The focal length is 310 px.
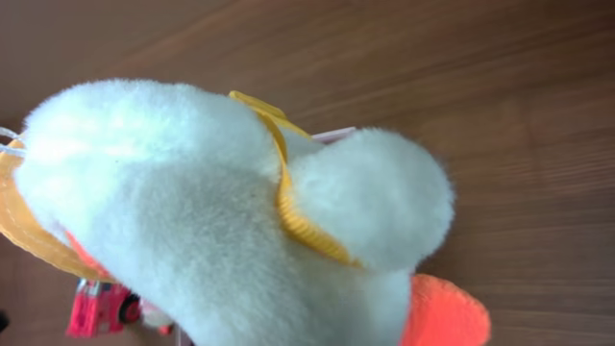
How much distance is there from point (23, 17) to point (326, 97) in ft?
1.715

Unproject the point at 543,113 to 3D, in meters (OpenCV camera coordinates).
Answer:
(0.226, -0.055, 0.292)

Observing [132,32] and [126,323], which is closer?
[126,323]

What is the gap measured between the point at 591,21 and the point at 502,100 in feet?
0.342

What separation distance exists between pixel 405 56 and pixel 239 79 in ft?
0.756

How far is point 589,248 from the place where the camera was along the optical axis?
0.257 meters

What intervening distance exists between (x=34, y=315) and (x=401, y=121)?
0.649 metres

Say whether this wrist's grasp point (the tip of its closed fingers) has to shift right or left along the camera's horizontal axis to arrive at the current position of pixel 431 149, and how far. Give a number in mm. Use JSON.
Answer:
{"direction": "right", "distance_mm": 133}

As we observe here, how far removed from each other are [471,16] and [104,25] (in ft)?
1.868

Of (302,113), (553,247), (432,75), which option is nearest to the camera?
(553,247)

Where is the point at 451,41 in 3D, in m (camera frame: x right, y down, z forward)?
(0.162, -0.144, 0.342)

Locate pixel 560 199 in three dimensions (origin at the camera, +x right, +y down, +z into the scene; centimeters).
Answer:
(22.5, 2.4, 27.2)

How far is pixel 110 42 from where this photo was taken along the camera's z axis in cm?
57.1

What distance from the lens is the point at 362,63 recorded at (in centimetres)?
37.9

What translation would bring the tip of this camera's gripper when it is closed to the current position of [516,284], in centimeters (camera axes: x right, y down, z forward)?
(18.5, 6.4, 17.5)

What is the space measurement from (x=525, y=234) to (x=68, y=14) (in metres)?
0.697

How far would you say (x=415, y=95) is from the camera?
34.5 cm

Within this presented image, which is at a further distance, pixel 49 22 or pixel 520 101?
pixel 49 22

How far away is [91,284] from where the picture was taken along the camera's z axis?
1.264 feet

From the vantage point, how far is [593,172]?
0.267 metres

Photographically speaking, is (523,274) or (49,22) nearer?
(523,274)

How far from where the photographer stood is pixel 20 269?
0.554 m

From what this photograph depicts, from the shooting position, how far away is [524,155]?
290 mm

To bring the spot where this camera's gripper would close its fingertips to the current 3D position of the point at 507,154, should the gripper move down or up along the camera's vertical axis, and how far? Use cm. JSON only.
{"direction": "up", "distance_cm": 5.2}

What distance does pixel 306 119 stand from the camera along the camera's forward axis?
1.289ft

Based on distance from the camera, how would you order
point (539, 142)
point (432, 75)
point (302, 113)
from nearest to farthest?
1. point (539, 142)
2. point (432, 75)
3. point (302, 113)

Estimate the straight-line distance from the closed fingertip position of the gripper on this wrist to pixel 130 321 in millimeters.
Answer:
439
